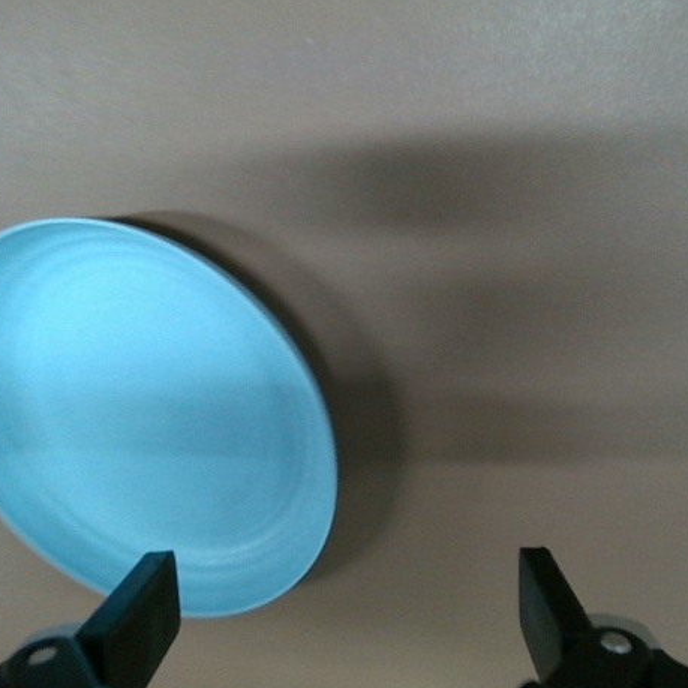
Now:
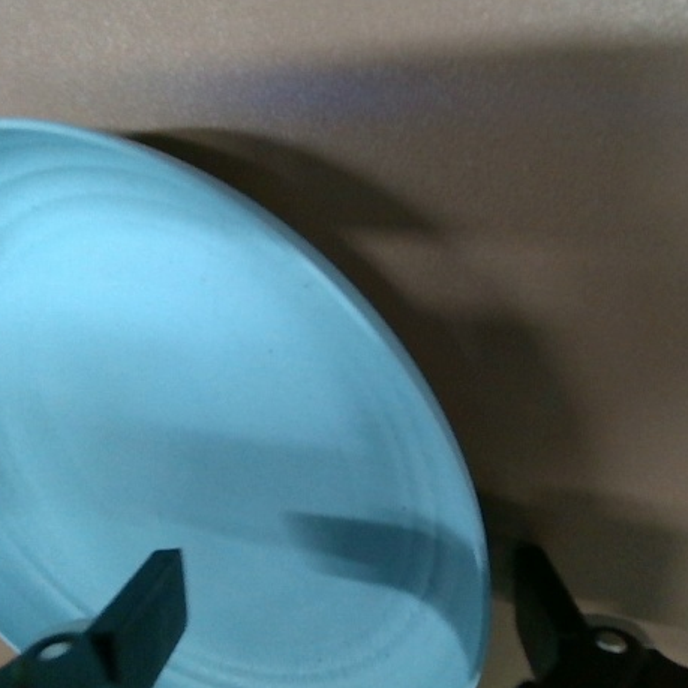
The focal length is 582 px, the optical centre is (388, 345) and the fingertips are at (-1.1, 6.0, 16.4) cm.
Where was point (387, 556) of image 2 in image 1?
[292, 450]
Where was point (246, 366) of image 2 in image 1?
[195, 347]
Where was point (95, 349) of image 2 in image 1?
[99, 349]
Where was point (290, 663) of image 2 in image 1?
[245, 541]
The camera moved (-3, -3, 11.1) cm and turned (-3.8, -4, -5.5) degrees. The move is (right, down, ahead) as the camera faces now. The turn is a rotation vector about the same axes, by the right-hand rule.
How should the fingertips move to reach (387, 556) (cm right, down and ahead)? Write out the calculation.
In image 1: (292, 450)
Lens distortion: small
With the camera's turn undone = (292, 450) rotated by (3.8, 4, 5.5) degrees = (326, 402)
Parallax in y = 402 - 556 = -154 px
Pixels from centre = 402 - 345 = 57 px
Depth = (focal length · move down - pixels from centre · move ahead) / parallax = (582 · (-3) - 57 · 11.1) / (-154) = (-1746 - 632.7) / (-154) = -2378.7 / (-154) = 15.4 cm
Right of the camera = (x - centre x) · depth / focal length = (387 - 388) · 15.4 / 582 = 0.0 cm
Down from the camera = (y - centre y) · depth / focal length = (556 - 345) · 15.4 / 582 = 5.6 cm
From the fingertips = (right, down, depth) - fingertips = (0.0, 5.6, 15.4) - (-1.1, 6.0, 16.4) = (1.1, -0.4, -1.0) cm
Would closing now pinch that exact spot? yes
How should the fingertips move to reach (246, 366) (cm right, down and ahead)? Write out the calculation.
In image 1: (195, 347)
Lens distortion: small
With the camera's turn undone = (195, 347) rotated by (3.8, 4, 5.5) degrees = (241, 292)
Parallax in y = 292 - 366 = -74 px
Pixels from centre = 292 - 345 = -53 px
Depth = (focal length · move down - pixels from centre · move ahead) / parallax = (582 · (-3) - (-53) · 11.1) / (-74) = (-1746 - (-588.3)) / (-74) = -1157.7 / (-74) = 15.6 cm
Right of the camera = (x - centre x) · depth / focal length = (246 - 388) · 15.6 / 582 = -3.8 cm
Down from the camera = (y - centre y) · depth / focal length = (366 - 345) · 15.6 / 582 = 0.6 cm
From the fingertips = (right, down, depth) - fingertips = (-3.8, 0.6, 15.6) - (-1.1, 6.0, 16.4) = (-2.7, -5.4, -0.8) cm
Would closing now pinch that exact spot? no
